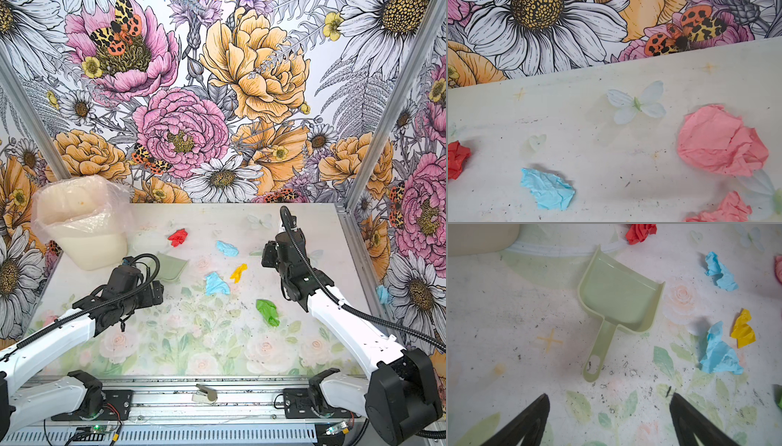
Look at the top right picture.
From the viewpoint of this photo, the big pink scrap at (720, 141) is 308 mm away.
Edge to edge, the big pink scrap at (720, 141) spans 77 mm.
